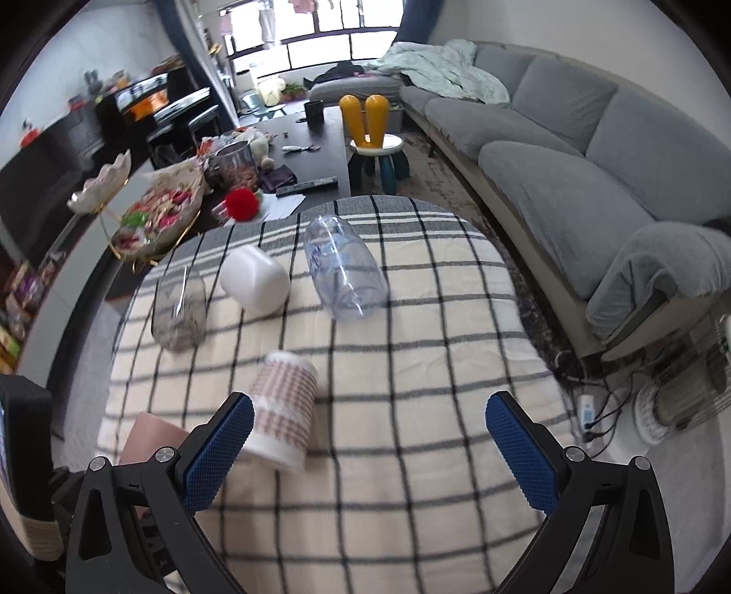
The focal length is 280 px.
### What is the direct line distance between the cluttered dark table near 315,160 and the grey sofa near 571,174? I need it in millimetres.
842 millimeters

### In terms of distance from the camera, does the point at 310,386 exceed the cluttered dark table near 315,160?
No

### Camera distance of the grey sofa near 571,174? I need it in millimetres.
668 millimeters

